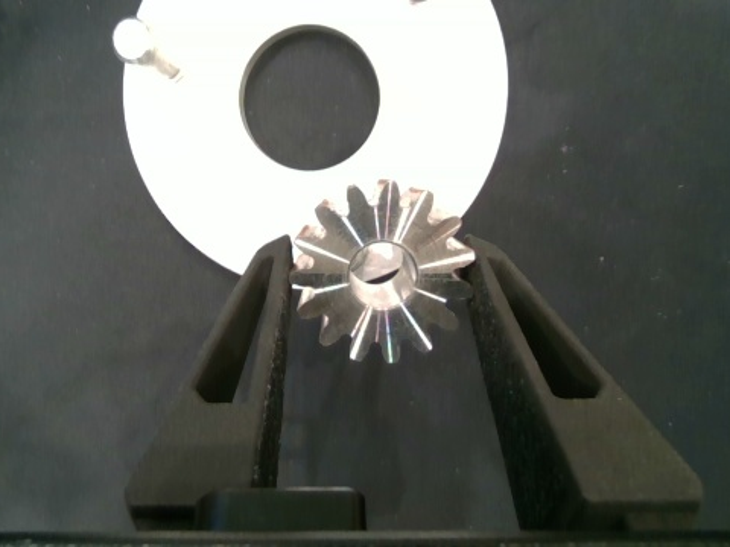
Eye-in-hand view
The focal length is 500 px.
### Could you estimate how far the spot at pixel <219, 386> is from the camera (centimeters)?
Depth: 8.2 cm.

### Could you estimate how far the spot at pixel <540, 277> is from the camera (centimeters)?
Depth: 19.2 cm.

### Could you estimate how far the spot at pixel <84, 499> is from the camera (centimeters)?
Depth: 21.2 cm.

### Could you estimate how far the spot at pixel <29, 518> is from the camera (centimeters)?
Depth: 21.4 cm.

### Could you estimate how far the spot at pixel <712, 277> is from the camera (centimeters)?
Depth: 19.0 cm.

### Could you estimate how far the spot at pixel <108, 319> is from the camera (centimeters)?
Depth: 20.0 cm.

